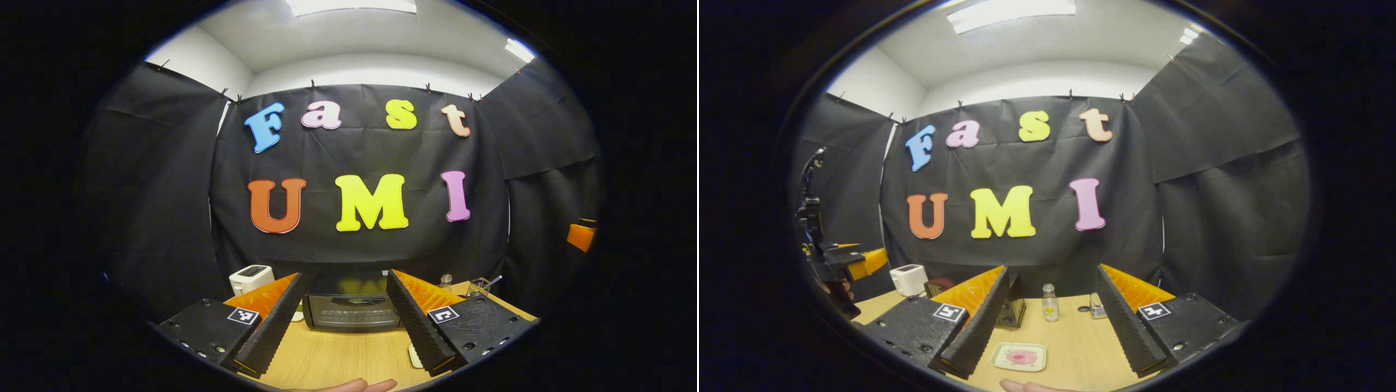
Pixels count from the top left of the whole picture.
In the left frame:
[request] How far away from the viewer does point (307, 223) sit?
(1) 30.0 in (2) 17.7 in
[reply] (1) 30.0 in
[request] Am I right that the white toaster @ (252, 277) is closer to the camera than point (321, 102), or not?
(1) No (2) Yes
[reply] (2) Yes
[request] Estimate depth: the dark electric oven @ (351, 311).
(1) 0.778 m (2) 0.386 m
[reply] (2) 0.386 m
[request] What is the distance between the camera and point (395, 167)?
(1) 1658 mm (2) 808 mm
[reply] (2) 808 mm
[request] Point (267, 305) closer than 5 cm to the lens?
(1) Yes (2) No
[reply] (2) No
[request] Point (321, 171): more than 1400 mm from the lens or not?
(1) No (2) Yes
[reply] (1) No
